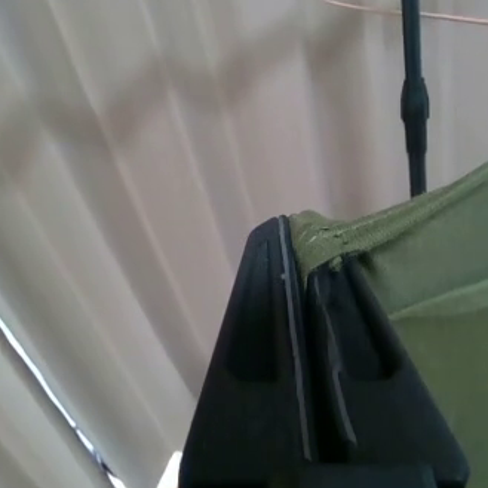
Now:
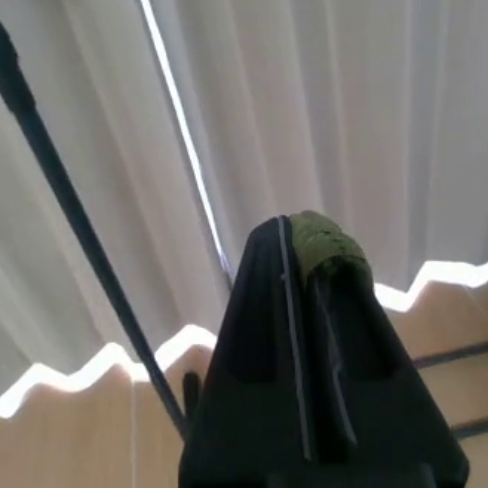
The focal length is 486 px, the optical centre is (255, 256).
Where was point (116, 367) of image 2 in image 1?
out of view
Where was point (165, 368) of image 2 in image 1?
out of view
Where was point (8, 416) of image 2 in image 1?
out of view
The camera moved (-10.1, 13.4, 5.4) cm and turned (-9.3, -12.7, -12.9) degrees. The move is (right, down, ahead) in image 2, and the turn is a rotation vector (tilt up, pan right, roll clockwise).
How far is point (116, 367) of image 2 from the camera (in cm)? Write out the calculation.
Match in image 1: out of view, so can't triangulate
Depth: about 109.2 cm
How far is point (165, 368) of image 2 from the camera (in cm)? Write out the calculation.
Match in image 1: out of view, so can't triangulate
Depth: about 107.3 cm
